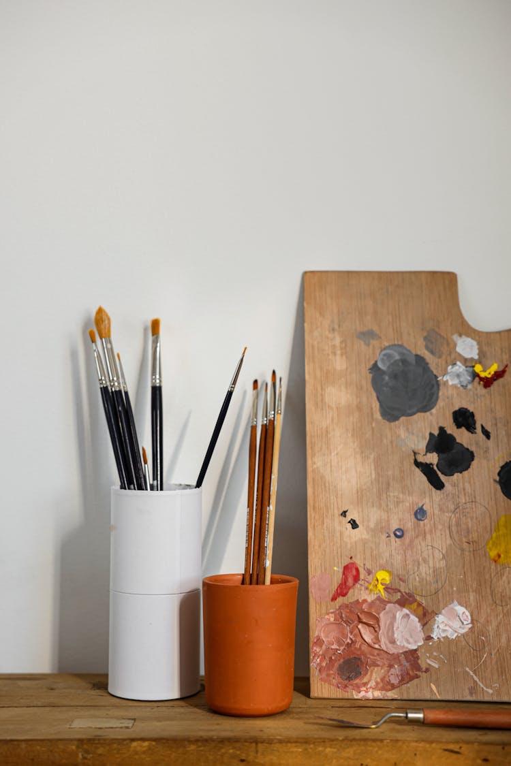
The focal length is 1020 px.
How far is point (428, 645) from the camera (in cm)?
69.1
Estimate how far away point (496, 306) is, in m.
0.760
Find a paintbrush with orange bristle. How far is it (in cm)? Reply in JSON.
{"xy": [116, 391], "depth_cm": 71.4}
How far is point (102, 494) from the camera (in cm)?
75.1
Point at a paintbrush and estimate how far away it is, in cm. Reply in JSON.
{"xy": [266, 479], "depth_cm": 67.6}
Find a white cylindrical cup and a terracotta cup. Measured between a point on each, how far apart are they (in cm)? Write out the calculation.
White cylindrical cup: pixel (155, 594), depth ≈ 67.2 cm
Terracotta cup: pixel (248, 643), depth ≈ 64.4 cm
Gap in the image plane ≈ 6.6 cm
Depth gap = 67.2 - 64.4 = 2.8 cm
Straight-line distance = √(gap in the image plane² + depth gap²) = √(6.6² + 2.8²) = 7.2 cm
